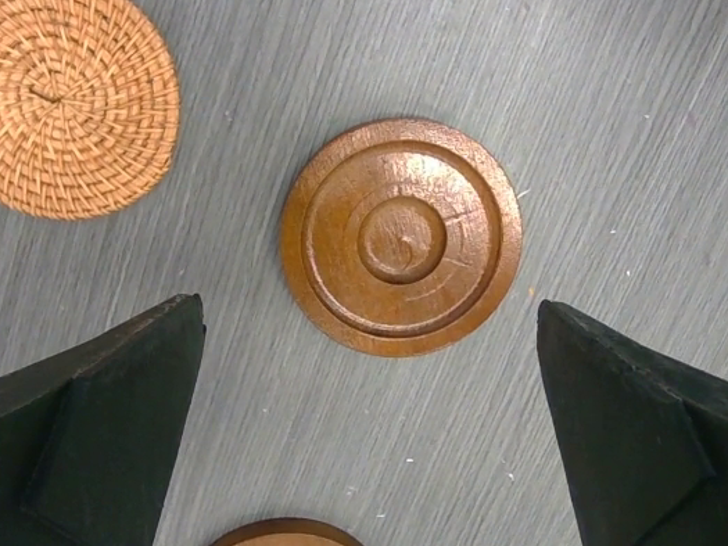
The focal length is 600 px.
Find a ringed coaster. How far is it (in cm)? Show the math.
Position in the image: (401, 218)
Endpoints: (280, 237), (520, 237)
Size in pixels = 520 - 280 = 240 px
Physical size: about 10.8 cm
Distance from the camera = focal length * physical size / size in pixels = 600 * 10.8 / 240 = 27.0 cm
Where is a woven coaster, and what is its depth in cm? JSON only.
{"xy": [49, 65], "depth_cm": 23.6}
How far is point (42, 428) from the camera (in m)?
0.079
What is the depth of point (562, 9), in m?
0.265
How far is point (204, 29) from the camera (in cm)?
24.7
